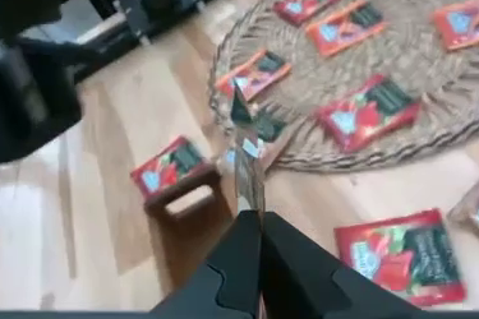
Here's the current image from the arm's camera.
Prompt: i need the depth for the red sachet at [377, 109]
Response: 36.8 cm, roughly.

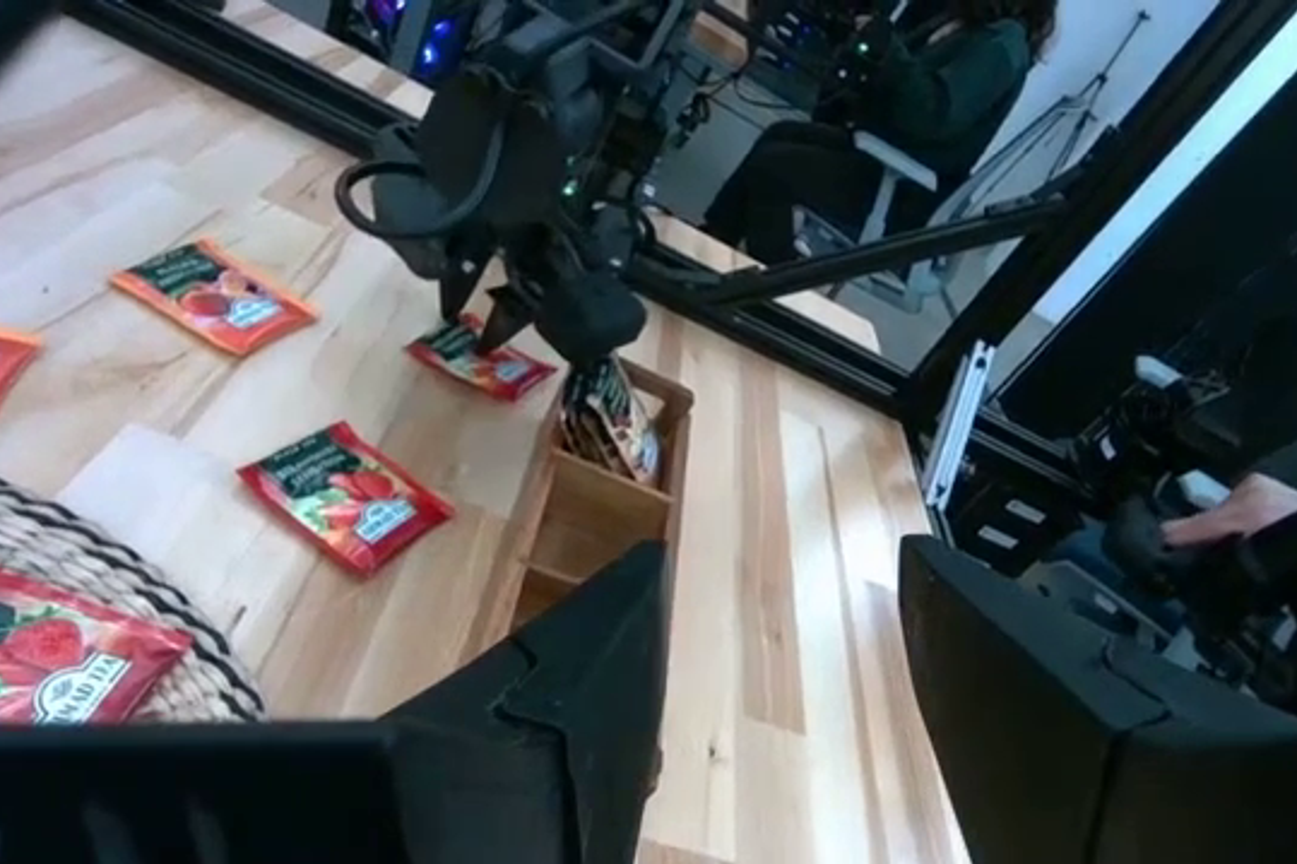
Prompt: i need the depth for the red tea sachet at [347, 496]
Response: 36.5 cm, roughly.

